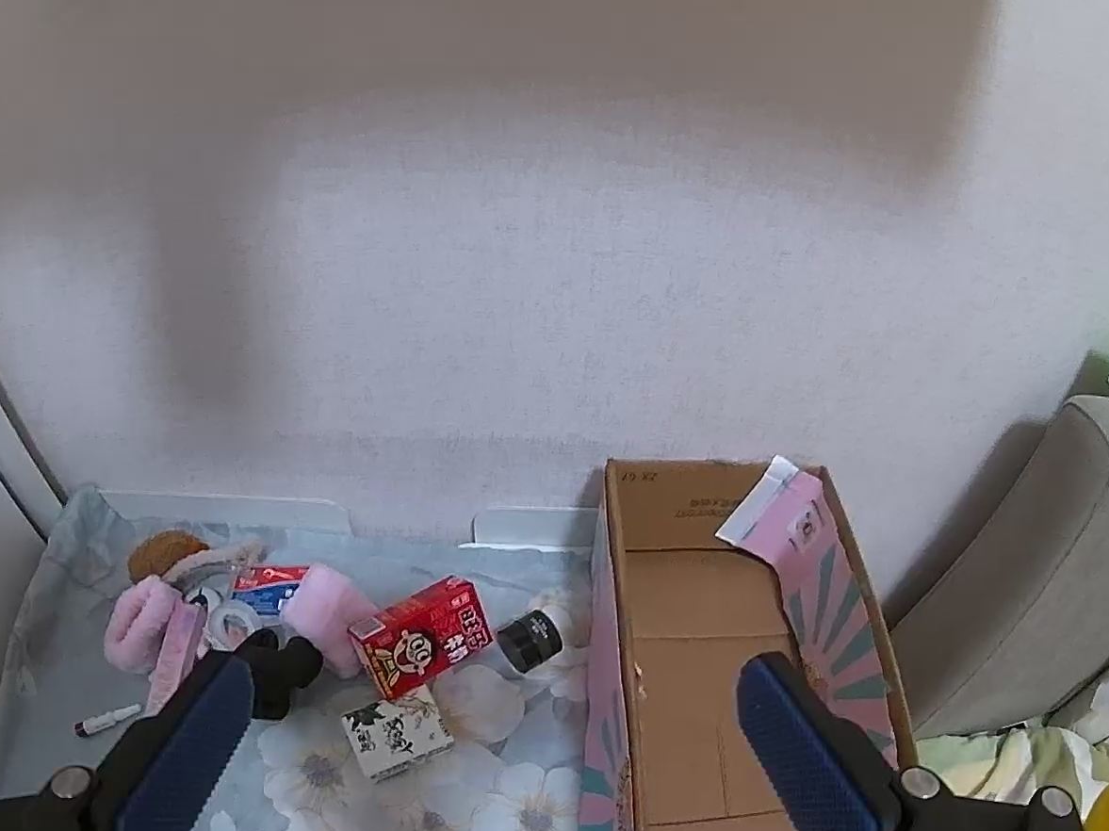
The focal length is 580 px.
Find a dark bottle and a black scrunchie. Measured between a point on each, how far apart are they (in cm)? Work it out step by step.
Dark bottle: at (533, 640), depth ≈ 38.2 cm
Black scrunchie: at (288, 663), depth ≈ 35.7 cm
Offset across the image ≈ 16.4 cm
Depth offset = 38.2 − 35.7 = 2.5 cm
Distance = √(offset across the image² + depth offset²) = √(16.4² + 2.5²) = 16.6 cm
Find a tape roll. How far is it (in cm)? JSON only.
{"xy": [232, 621], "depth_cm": 39.7}
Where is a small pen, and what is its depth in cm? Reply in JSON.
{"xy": [109, 722], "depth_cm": 34.8}
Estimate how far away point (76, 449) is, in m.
0.412
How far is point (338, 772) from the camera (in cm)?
34.5
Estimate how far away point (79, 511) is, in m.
0.455
